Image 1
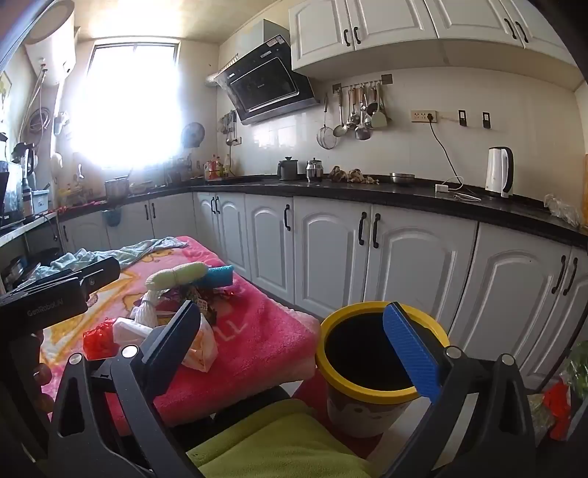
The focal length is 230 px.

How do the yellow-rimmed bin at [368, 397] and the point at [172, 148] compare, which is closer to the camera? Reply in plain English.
The yellow-rimmed bin at [368, 397] is closer.
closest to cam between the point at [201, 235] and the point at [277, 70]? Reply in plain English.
Going with the point at [277, 70].
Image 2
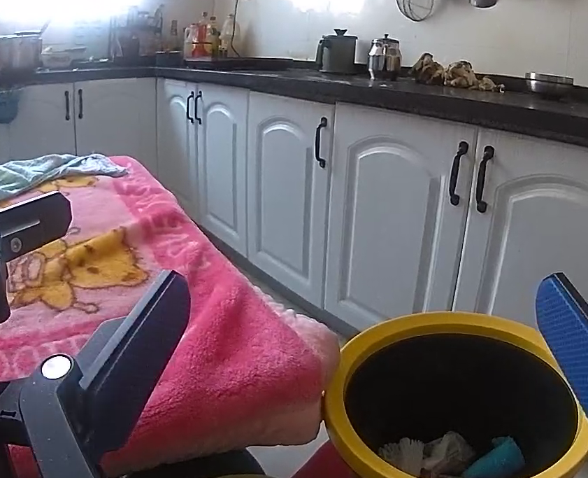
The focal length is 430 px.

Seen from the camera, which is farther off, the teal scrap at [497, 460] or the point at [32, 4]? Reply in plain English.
The point at [32, 4] is further.
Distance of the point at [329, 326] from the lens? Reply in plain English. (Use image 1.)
Around 0.44 m.
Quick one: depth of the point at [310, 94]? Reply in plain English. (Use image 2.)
1.06 m or so.
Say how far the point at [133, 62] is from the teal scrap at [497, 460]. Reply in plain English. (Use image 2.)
Best guess: 2.24 m.
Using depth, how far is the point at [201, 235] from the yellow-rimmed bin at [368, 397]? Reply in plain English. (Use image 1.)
That's roughly 1.94 m.
